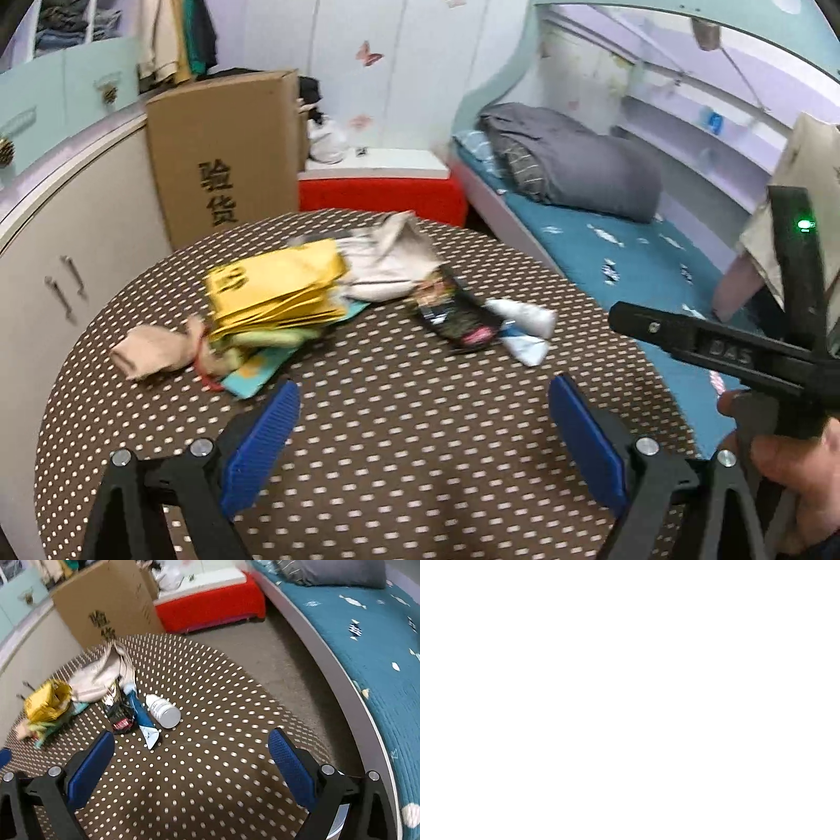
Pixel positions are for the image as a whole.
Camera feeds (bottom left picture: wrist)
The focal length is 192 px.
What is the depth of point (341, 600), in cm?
72.0
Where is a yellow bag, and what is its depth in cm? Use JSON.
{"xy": [46, 700], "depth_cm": 20.8}
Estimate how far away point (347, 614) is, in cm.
64.0
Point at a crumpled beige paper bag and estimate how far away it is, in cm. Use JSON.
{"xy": [101, 672], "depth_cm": 28.4}
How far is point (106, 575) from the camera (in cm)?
75.7
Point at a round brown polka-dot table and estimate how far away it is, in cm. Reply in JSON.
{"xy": [206, 780], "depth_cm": 16.0}
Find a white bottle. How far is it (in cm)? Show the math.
Pixel: (164, 710)
Edges: (154, 717), (169, 701)
Size in the image = sqrt((169 - 154)**2 + (717 - 701)**2) = 22 px
Physical size ~ 2.4 cm
Distance from the camera = focal length * physical size / size in the image = 192 * 2.4 / 22 = 20.9 cm
